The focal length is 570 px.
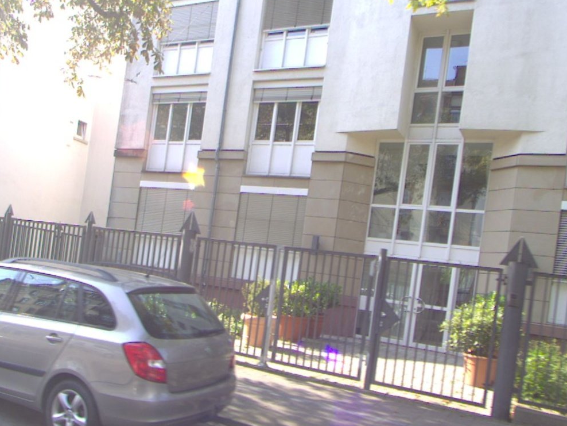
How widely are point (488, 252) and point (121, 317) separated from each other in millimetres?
11242

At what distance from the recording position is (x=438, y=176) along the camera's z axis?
16.8 metres

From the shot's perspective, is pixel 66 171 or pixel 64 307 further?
pixel 66 171

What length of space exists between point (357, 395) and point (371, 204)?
823 centimetres

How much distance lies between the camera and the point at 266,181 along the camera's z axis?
16339 millimetres

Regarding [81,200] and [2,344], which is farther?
[81,200]

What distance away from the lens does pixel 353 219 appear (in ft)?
50.4

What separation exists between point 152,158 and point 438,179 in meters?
8.87

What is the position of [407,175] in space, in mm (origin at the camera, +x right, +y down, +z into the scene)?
(3486, -990, 16596)

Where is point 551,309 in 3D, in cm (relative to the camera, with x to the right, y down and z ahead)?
(588, 207, 1284)

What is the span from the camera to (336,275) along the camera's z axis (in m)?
15.1

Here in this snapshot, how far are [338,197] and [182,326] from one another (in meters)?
10.9

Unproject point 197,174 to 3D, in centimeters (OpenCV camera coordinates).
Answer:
(-266, -111, 1734)

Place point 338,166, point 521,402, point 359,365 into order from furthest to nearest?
point 338,166 > point 359,365 > point 521,402

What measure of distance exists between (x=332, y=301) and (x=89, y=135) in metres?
18.5

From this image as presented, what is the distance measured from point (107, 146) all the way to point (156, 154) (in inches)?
384

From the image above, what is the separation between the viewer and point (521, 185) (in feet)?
44.4

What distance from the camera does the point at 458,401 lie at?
308 inches

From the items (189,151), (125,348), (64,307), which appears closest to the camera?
(125,348)

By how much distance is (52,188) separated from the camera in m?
25.6

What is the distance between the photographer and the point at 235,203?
54.6 ft

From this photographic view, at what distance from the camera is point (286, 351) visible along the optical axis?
11.0 metres

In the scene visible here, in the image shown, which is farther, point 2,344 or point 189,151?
point 189,151
